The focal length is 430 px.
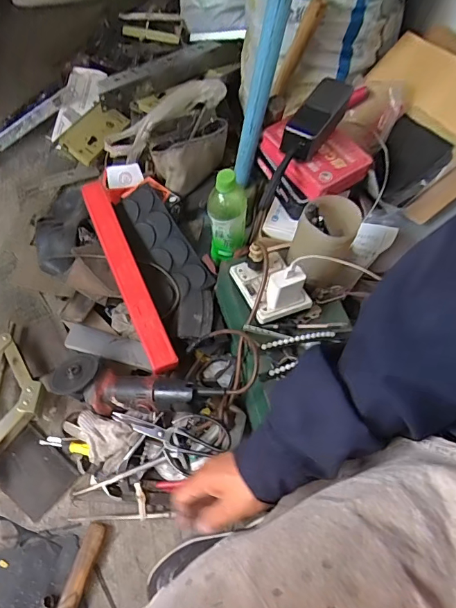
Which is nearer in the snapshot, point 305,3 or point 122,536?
point 122,536

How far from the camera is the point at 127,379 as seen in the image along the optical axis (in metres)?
0.67

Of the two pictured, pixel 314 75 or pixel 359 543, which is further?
pixel 314 75

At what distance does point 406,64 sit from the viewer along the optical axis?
0.82 meters

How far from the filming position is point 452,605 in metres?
0.29

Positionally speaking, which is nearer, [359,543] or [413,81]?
[359,543]

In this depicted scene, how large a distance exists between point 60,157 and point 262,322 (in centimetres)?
63.6

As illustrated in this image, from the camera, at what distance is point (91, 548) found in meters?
0.56

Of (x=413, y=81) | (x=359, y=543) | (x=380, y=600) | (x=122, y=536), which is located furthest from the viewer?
(x=413, y=81)

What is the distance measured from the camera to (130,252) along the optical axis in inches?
30.46

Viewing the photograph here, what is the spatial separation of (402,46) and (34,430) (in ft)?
2.72

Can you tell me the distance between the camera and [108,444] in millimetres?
624

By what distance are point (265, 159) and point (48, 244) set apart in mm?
423

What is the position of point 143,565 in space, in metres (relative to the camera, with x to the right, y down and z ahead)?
(-0.128, 0.401, 0.575)

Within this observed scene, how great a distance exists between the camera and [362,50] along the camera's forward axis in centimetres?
81.5

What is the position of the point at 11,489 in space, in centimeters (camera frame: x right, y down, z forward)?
(-35.4, 30.4, 59.7)

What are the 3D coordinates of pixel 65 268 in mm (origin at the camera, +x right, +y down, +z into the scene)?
(-322, -60, 808)

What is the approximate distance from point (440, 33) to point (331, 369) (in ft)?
1.92

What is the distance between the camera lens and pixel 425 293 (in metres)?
0.37

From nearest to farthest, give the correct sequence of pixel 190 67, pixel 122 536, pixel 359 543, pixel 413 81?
pixel 359 543 < pixel 122 536 < pixel 413 81 < pixel 190 67

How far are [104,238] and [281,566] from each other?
638 mm

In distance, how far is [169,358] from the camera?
2.265 feet

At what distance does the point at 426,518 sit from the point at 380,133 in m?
0.66
